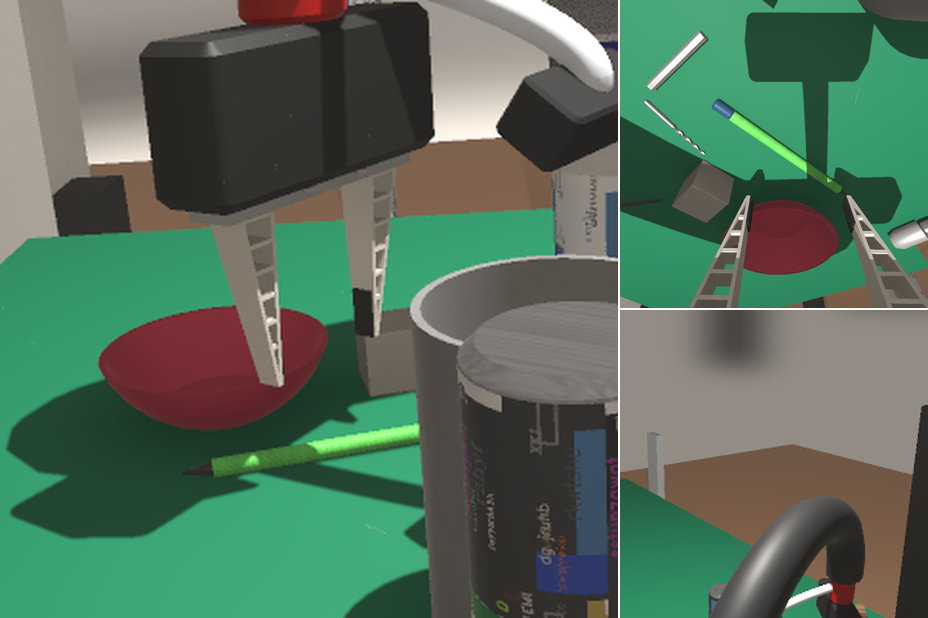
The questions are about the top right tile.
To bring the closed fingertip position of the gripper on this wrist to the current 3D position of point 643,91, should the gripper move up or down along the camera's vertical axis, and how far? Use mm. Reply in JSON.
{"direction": "up", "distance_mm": 74}

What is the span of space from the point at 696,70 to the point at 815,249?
7.80 inches

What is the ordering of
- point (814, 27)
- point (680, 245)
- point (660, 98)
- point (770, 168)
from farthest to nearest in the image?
point (680, 245)
point (770, 168)
point (660, 98)
point (814, 27)

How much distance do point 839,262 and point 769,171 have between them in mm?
180

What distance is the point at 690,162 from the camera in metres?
0.174

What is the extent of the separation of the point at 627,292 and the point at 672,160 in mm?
280

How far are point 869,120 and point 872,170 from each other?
50mm

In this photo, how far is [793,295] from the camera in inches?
12.79

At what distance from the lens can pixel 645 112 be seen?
0.486 ft

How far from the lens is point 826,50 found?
127 mm

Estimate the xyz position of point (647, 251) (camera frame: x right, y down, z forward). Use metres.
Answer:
(-0.153, 0.118, 0.249)

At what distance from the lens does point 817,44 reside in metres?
0.125

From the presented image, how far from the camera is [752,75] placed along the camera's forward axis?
135mm

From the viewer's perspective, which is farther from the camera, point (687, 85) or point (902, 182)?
point (902, 182)

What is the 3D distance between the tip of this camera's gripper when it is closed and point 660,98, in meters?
0.117

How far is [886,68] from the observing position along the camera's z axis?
5.25 inches

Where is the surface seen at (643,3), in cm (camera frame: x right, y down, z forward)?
(-7.1, -8.2, 11.2)

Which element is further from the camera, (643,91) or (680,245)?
(680,245)

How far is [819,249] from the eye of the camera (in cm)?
21.3

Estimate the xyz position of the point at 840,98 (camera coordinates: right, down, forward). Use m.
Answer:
(0.046, -0.039, 0.144)

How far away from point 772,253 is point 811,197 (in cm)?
8.3

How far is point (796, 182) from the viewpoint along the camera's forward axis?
189 mm

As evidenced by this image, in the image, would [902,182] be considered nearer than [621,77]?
No

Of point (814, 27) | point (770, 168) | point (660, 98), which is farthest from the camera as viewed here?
point (770, 168)

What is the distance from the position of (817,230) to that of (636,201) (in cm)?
18.0

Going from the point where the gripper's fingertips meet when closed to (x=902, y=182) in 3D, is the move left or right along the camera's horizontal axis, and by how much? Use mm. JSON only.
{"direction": "right", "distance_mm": 103}

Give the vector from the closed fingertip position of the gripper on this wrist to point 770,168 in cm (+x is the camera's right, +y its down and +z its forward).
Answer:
(-1.9, -1.9, 4.0)
